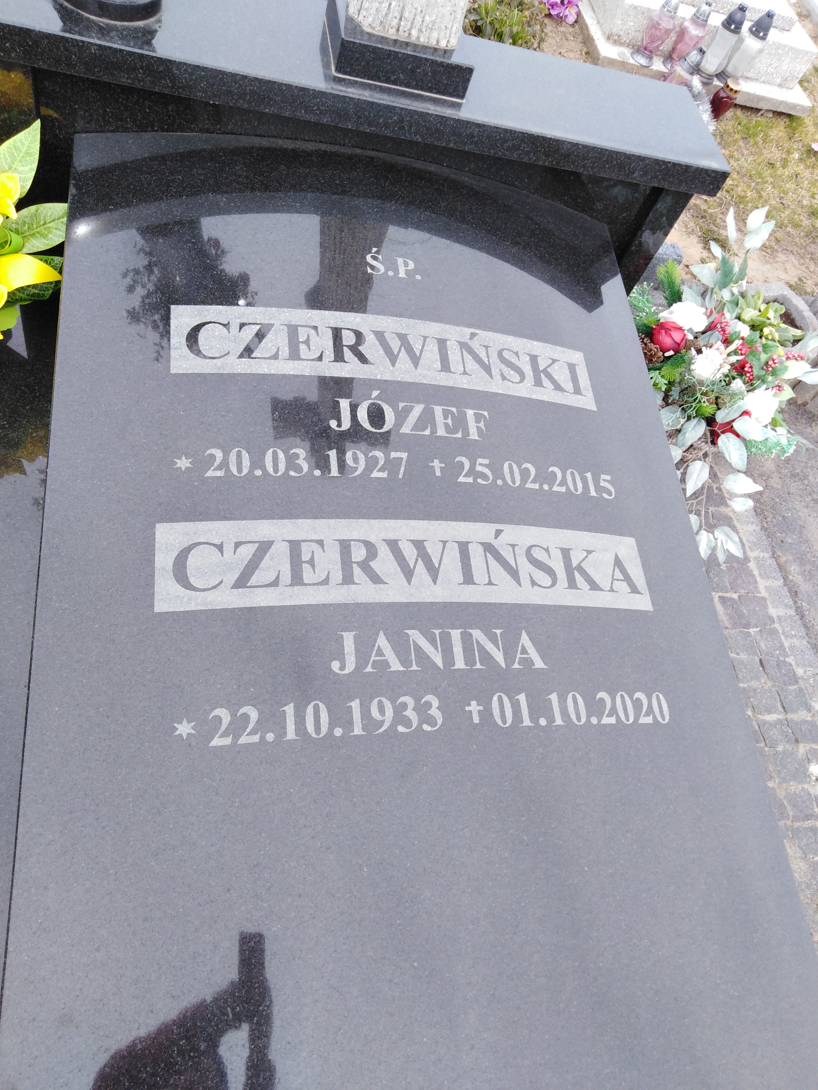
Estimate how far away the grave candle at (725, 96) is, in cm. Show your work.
Endpoints: (740, 81), (712, 112)
True size ≈ 17.3 cm
Size in pixels = √((740 − 712)² + (112 − 81)²) = 42 px
Focal length ≈ 790 px
Depth = focal length × true size ÷ size in pixels = 790 × 17.3 ÷ 42 = 325.4 cm
